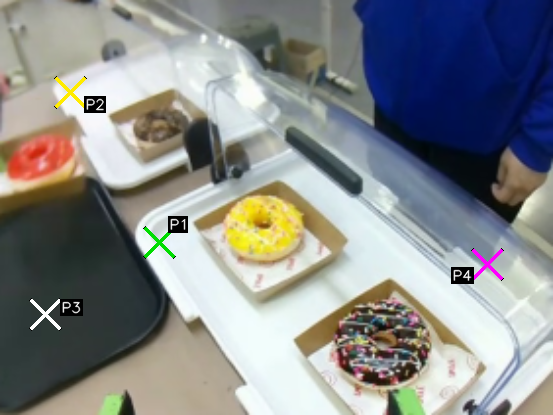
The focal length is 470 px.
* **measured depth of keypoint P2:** 92.6 cm
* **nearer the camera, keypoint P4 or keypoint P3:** keypoint P4
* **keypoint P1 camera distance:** 57.9 cm
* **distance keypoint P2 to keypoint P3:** 58.1 cm
